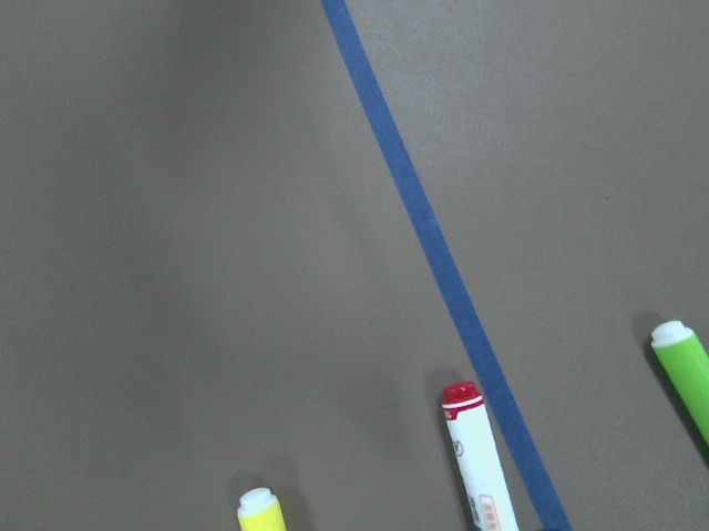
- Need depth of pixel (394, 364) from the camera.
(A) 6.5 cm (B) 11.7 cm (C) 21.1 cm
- (C)
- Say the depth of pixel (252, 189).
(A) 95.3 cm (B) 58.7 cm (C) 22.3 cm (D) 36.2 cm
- (C)
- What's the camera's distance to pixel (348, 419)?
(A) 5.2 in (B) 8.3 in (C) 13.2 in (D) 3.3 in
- (B)
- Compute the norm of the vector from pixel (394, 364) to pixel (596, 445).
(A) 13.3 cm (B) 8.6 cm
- (B)
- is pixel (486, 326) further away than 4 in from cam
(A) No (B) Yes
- (B)
